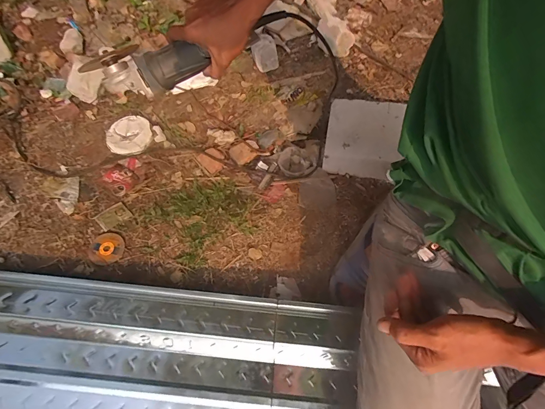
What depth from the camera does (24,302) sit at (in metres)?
0.619

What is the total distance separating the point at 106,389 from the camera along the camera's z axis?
1.928 feet

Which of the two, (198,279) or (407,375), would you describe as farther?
(198,279)

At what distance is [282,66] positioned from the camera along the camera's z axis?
1.062 m

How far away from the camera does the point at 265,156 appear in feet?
2.933

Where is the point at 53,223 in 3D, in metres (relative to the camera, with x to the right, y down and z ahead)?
(-0.526, 0.047, 0.745)

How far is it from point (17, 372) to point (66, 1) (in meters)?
1.184

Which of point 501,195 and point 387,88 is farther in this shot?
point 387,88

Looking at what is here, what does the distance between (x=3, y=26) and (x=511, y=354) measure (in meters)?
1.569

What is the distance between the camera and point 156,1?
1.168 m

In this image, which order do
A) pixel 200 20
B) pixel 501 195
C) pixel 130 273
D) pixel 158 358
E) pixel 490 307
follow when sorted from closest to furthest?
1. pixel 501 195
2. pixel 490 307
3. pixel 200 20
4. pixel 158 358
5. pixel 130 273

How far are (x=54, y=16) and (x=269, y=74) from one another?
799mm

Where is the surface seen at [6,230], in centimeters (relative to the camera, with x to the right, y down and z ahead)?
(-62.9, 6.1, 73.3)

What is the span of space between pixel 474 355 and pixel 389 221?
0.197 m

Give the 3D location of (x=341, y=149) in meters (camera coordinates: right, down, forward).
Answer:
(0.182, -0.145, 0.811)

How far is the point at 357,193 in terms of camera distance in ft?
2.770

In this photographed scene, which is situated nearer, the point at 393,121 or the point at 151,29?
the point at 393,121

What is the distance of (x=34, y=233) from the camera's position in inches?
28.70

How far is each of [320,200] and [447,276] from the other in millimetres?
434

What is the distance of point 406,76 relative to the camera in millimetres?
1066

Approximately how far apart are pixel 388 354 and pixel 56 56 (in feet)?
4.180

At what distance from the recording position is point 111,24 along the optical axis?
1.105m

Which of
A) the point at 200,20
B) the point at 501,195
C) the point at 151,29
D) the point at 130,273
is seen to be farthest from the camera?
the point at 151,29
